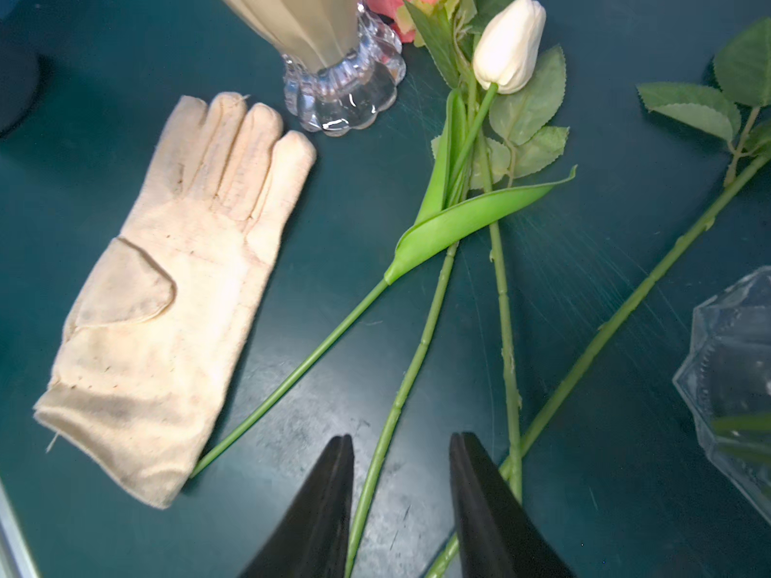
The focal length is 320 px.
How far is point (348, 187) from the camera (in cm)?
22.5
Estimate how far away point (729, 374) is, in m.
0.135
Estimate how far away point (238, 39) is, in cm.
28.1
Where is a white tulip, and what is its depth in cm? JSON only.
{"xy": [509, 44], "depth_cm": 17.9}
